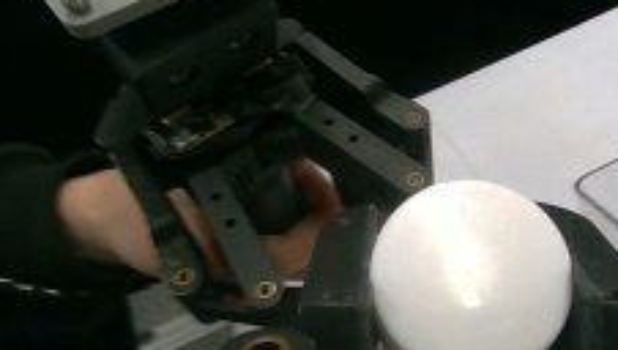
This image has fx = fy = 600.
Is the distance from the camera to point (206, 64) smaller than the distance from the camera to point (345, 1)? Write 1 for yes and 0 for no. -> 1
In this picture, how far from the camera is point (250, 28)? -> 18.1 cm.
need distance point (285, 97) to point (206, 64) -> 2.4 cm.
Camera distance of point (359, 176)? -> 17.5 cm.
